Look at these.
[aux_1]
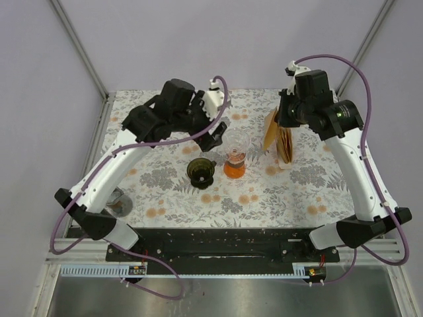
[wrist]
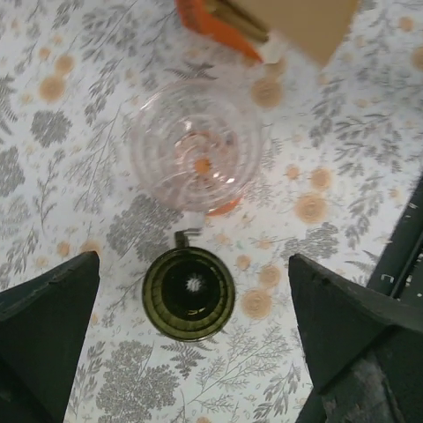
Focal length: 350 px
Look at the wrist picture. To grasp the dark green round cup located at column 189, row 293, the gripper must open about 104 mm.
